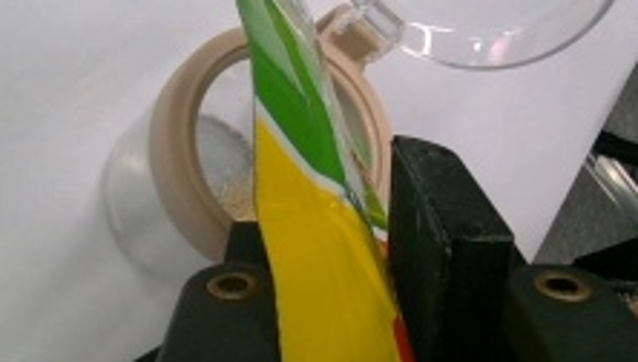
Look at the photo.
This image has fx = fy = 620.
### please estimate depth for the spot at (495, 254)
7.8 centimetres

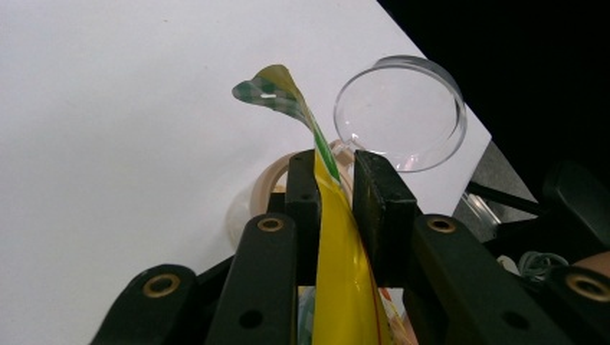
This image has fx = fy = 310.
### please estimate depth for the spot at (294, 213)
8.2 centimetres

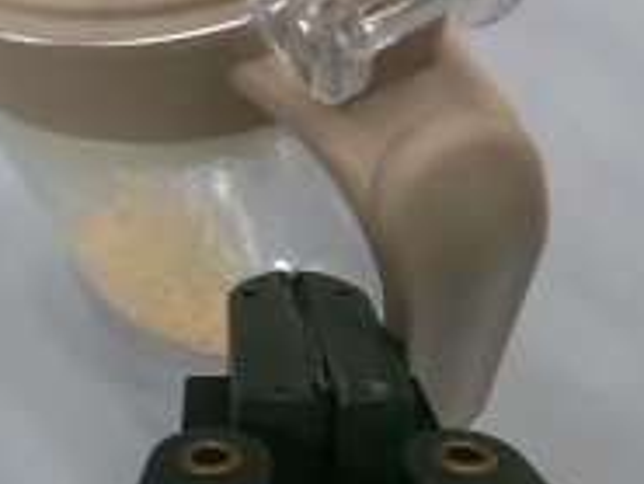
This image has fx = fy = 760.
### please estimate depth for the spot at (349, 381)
8.1 centimetres

